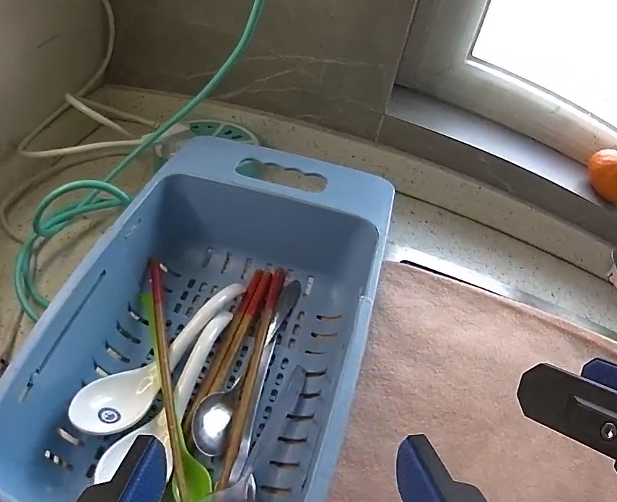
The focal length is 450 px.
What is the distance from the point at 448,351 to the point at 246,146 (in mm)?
232

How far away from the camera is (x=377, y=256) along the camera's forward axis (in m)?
0.293

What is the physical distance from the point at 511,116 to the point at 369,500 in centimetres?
50.3

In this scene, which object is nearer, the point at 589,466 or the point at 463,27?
the point at 589,466

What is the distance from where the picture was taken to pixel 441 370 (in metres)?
0.294

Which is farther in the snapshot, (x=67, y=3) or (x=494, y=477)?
(x=67, y=3)

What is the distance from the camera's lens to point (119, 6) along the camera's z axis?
44.1 cm

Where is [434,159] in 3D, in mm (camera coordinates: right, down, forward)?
(143, -107, 487)

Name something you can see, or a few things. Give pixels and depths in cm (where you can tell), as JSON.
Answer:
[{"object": "orange", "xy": [614, 175], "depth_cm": 43.9}, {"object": "blue basket", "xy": [348, 308]}]

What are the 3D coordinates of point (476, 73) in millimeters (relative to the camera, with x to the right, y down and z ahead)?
(216, -236, 513)

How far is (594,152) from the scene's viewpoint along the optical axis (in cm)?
51.3

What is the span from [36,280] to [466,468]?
36.7 cm

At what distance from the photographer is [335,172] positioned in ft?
1.180

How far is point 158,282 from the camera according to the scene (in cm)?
31.5

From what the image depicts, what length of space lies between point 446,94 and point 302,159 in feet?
0.930

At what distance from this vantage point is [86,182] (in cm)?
28.8

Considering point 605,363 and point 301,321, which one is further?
point 301,321

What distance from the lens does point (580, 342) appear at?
1.118 ft
